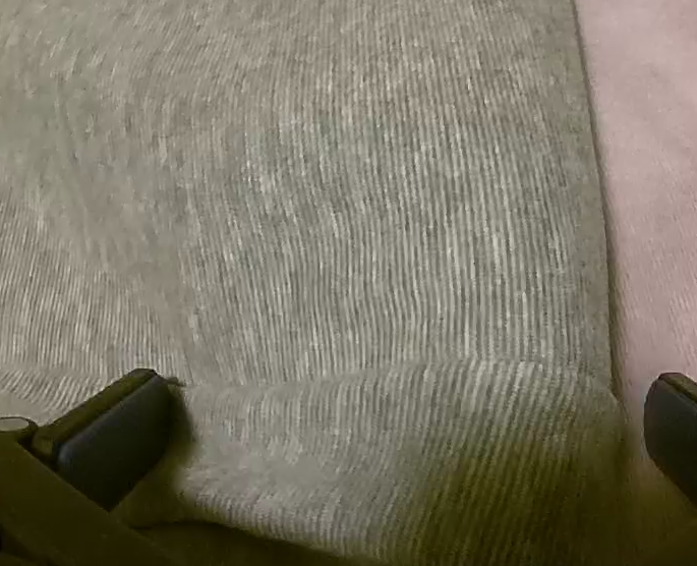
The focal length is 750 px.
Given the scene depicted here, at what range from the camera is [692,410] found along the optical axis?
109 millimetres

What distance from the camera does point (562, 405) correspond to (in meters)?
0.130

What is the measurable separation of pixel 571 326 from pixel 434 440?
3.3 centimetres

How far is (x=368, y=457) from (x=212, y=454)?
28 mm

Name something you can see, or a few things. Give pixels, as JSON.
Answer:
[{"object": "grey pants", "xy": [173, 125]}]

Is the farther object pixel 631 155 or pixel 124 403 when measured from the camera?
pixel 631 155

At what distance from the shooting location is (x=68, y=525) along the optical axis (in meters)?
0.072

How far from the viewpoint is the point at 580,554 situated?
125 mm

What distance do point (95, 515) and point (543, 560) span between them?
0.083m

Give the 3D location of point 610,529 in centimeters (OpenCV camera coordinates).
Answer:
(4.6, 4.5, 12.6)

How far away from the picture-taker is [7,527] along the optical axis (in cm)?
7.1

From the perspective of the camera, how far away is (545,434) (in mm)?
129

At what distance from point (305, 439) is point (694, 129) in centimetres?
12.1

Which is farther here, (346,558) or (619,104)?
(619,104)

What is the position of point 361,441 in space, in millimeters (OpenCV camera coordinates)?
(2, 29, 136)

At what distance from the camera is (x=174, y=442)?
134mm

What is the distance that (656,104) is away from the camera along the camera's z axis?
0.179 metres

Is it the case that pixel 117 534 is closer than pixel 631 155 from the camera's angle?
Yes
